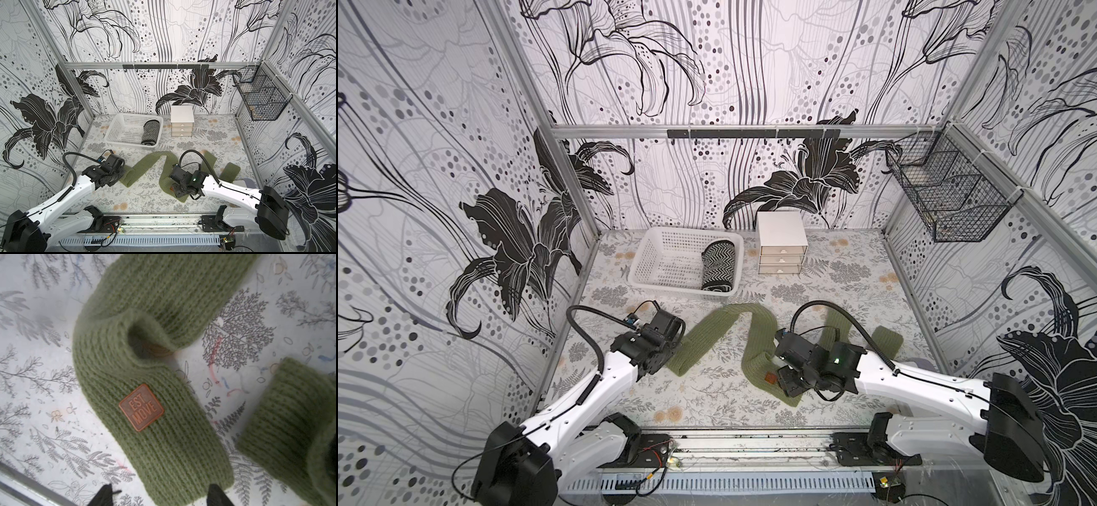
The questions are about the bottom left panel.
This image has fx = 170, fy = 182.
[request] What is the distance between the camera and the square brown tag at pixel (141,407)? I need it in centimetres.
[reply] 15.2 centimeters
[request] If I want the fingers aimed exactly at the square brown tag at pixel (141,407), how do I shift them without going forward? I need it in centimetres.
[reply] left: 1.7 centimeters, up: 1.1 centimeters
